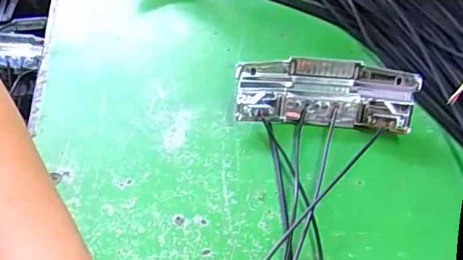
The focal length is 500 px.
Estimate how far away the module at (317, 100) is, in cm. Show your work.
Opposite edges: (234, 75), (420, 89)
True span: about 10.8 cm
Apparent span = sqrt((420 - 234)^2 + (89 - 75)^2) = 187 px
Distance = focal length * true span / apparent span = 500 * 10.8 / 187 = 28.9 cm
